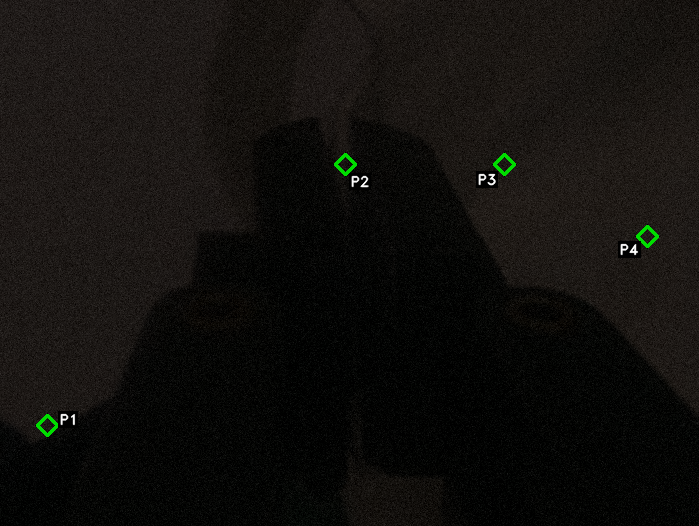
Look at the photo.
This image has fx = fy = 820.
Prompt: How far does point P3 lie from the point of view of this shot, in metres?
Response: 0.187 m

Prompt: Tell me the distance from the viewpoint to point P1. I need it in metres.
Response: 0.169 m

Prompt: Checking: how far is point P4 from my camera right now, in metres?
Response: 0.180 m

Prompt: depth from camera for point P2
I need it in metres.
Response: 0.114 m

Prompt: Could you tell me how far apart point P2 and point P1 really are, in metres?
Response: 0.097 m

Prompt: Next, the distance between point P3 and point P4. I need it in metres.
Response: 0.034 m

